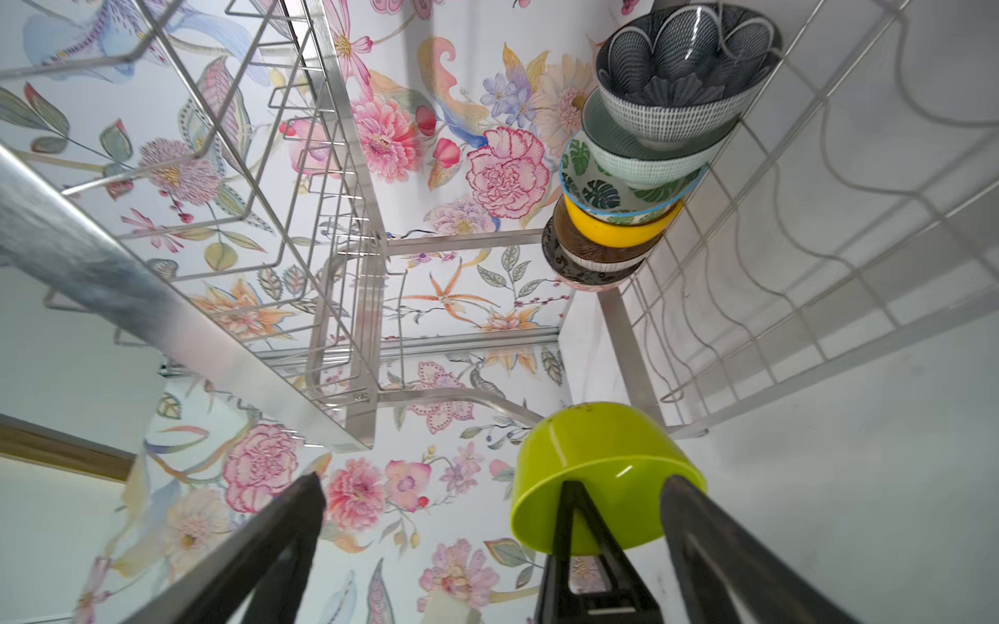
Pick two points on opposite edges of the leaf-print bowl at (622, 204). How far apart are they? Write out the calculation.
Real span ≈ 10.4 cm
Opposite edges: (560, 167), (678, 199)
Span in pixels = √((678 - 560)² + (199 - 167)²) = 122 px
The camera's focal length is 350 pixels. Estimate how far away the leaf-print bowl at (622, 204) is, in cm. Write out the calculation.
Depth = focal length × real span / span in pixels = 350 × 10.4 / 122 = 29.8 cm
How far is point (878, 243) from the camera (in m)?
0.201
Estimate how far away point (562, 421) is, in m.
0.209
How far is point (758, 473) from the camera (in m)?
0.295
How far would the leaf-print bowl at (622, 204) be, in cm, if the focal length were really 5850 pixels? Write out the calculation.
Depth = focal length × real span / span in pixels = 5850 × 10.4 / 122 = 498.7 cm
